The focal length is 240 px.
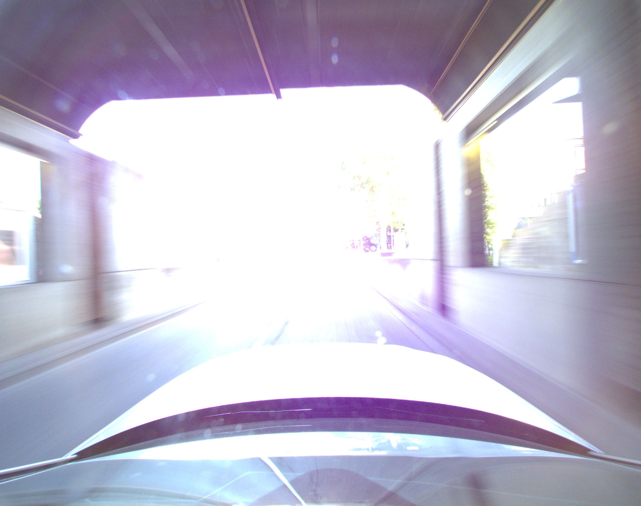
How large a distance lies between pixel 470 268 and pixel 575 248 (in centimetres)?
176

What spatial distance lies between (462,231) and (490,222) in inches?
24.4

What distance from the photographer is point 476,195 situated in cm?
422

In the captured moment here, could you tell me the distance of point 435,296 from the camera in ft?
17.4

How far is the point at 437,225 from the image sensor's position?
5.30 metres

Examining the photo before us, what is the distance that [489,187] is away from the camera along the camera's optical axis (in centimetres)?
423

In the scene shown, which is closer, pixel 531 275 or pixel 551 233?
pixel 551 233

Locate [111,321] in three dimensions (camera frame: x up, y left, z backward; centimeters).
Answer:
(-155, 482, -542)

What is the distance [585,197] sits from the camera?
2.14 m

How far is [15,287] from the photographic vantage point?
384 cm

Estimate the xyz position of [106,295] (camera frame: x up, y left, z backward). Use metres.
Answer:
(-0.97, 4.93, -5.40)

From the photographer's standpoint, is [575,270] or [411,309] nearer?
[575,270]

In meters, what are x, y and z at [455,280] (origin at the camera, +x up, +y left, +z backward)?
(-0.51, -2.39, -4.38)

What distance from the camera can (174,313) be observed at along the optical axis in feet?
21.7

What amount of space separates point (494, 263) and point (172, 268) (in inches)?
330

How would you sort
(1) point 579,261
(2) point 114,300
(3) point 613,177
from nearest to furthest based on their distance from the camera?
(3) point 613,177 → (1) point 579,261 → (2) point 114,300

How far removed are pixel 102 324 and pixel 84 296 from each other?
90 cm

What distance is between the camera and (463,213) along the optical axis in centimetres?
423

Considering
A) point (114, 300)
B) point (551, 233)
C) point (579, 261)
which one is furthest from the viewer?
point (114, 300)

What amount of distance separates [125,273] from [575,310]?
7958mm

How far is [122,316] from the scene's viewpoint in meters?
5.62

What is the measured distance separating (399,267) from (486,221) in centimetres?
385

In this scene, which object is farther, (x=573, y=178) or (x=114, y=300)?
(x=114, y=300)
